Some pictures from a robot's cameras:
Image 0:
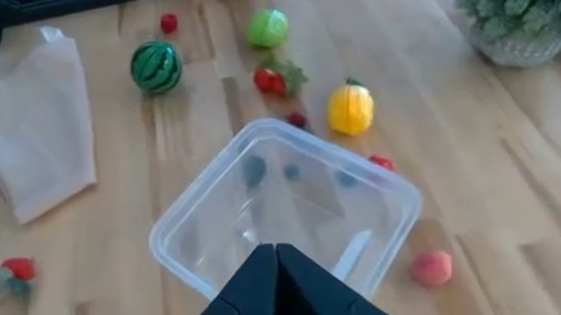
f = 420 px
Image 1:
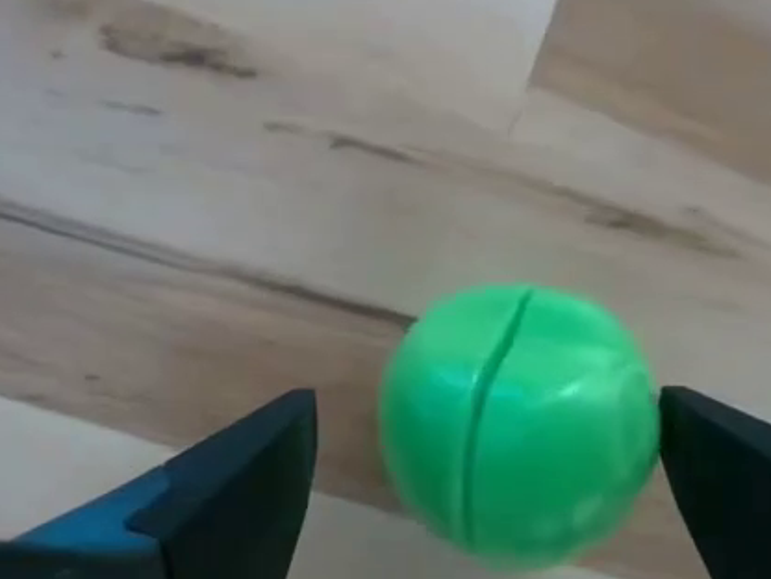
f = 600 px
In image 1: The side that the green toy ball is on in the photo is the right.
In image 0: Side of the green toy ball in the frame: left.
